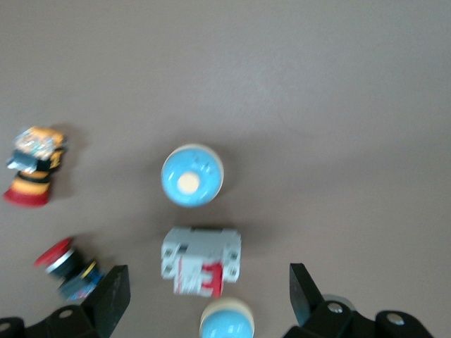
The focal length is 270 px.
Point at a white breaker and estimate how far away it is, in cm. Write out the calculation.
Position in the image: (201, 258)
Opposite edges: (162, 260), (239, 263)
Size in pixels = sqrt((239 - 162)^2 + (263 - 260)^2) = 77 px
Physical size: about 7.6 cm
Depth = focal length * physical size / size in pixels = 270 * 7.6 / 77 = 26.6 cm
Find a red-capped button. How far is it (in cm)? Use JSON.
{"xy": [51, 256], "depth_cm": 28.0}
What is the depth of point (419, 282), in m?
0.319
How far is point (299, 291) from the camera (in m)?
0.125
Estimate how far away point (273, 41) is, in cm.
26.9
